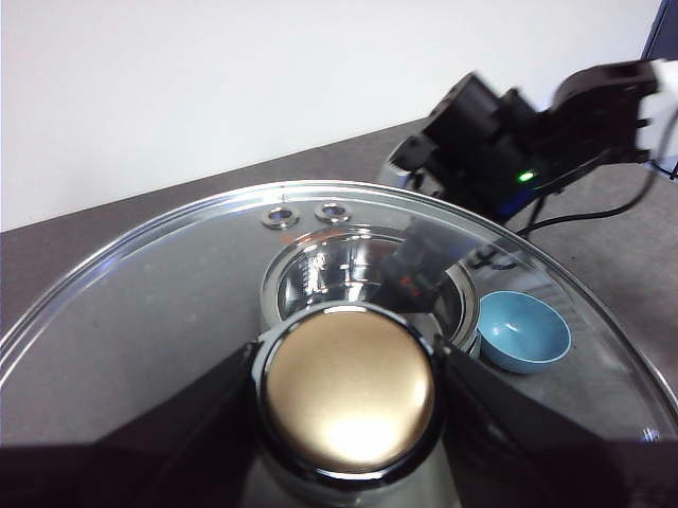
> Order point (183,201) and point (523,385) by distance to the camera: which is closest?
point (523,385)
> How far does the camera sit from point (535,271) in centimetres? Number only.
18.5
> What's the distance from my viewpoint to point (534,56) in centimetres? Number only.
124.8
> Estimate the true distance between point (23,250) and point (259,456). (Unit: centimetres) Number only.
83.2
> Is point (23,250) nearer to the camera than point (209,417), or the other way round?
point (209,417)
> How far do you reckon point (209,417) is from point (535,271) in centimetres? Number only.
13.9
> I'd like the distance from the camera to point (259,456). (Unit: centimetres) Number only.
10.5
